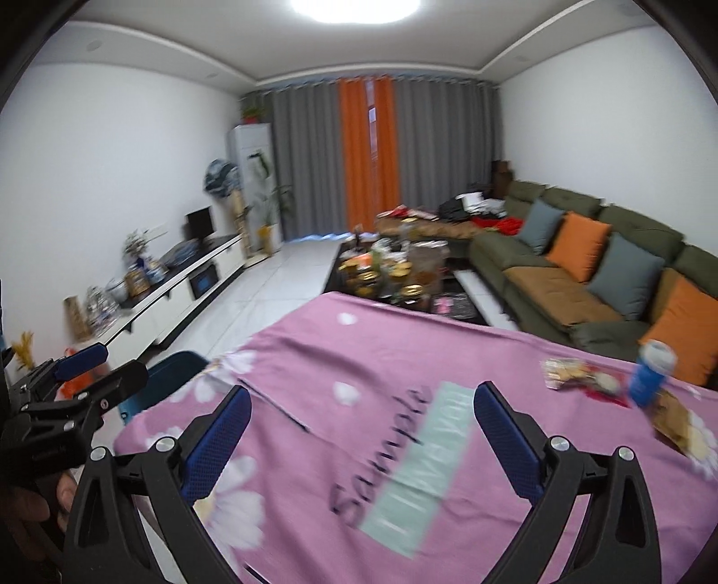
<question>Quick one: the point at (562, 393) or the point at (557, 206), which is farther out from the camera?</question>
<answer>The point at (557, 206)</answer>
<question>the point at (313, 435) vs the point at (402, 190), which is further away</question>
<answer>The point at (402, 190)</answer>
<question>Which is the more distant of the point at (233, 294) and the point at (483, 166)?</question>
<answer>The point at (483, 166)</answer>
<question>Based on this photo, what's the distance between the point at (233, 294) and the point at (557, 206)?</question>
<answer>290 cm</answer>
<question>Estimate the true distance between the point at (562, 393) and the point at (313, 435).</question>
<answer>29 cm</answer>
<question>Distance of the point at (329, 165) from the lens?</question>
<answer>330 cm</answer>
